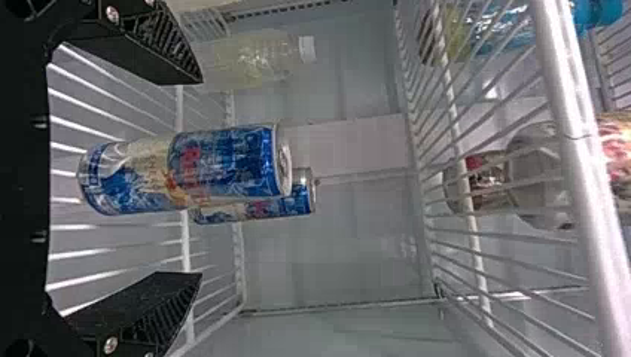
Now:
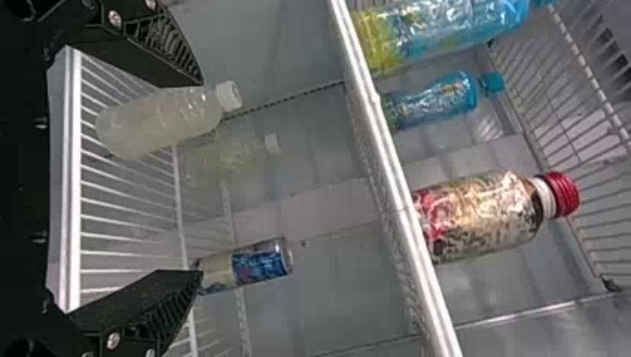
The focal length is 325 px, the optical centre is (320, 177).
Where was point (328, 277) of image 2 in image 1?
[342, 223]
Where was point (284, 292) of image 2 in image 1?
[290, 233]
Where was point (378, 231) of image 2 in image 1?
[407, 179]
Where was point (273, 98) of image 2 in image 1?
out of view
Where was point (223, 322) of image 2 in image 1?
[217, 256]
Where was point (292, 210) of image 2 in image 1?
[310, 141]
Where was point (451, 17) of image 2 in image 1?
out of view
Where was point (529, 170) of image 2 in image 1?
hidden
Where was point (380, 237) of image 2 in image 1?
[408, 186]
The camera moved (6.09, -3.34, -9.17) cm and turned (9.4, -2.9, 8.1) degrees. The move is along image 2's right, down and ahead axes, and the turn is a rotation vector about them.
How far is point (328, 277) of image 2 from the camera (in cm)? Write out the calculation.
In image 1: (342, 223)
Lens distortion: small
Corrected for the turn = (342, 223) rotated by (-9.4, 2.9, -8.1) degrees = (370, 274)
Parallax in x = 370 - 328 = 42 px
Pixels from centre = 370 - 320 = 50 px
Depth = (focal length * move right - pixels from centre * move ahead) / parallax = (325 * 6.09 - 50 * (-9.17)) / 42 = (1979.25 - (-458.5)) / 42 = 2437.75 / 42 = 58.0 cm
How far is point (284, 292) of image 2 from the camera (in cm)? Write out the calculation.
In image 1: (290, 233)
Lens distortion: small
Corrected for the turn = (290, 233) rotated by (-9.4, 2.9, -8.1) degrees = (318, 292)
Parallax in x = 318 - 284 = 34 px
Pixels from centre = 318 - 320 = -2 px
Depth = (focal length * move right - pixels from centre * move ahead) / parallax = (325 * 6.09 - (-2) * (-9.17)) / 34 = (1979.25 - 18.34) / 34 = 1960.91 / 34 = 57.7 cm
